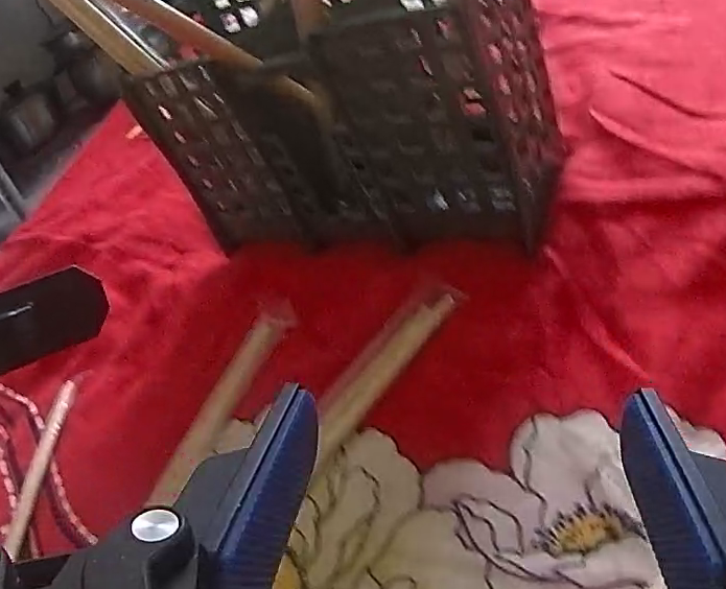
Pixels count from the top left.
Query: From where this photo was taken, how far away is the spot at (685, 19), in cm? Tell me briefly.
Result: The spot at (685, 19) is at a depth of 31.6 cm.
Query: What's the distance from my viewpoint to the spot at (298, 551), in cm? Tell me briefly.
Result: In camera coordinates, the spot at (298, 551) has a depth of 19.0 cm.
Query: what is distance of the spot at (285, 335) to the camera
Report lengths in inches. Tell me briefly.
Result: The camera is separated from the spot at (285, 335) by 10.2 in.
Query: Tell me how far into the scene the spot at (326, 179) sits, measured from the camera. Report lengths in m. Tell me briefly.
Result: The depth of the spot at (326, 179) is 0.272 m.
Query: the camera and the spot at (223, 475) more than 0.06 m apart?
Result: yep
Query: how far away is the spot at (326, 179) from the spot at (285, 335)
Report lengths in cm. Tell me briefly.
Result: The spot at (326, 179) lies at a distance from the spot at (285, 335) of about 6.9 cm.
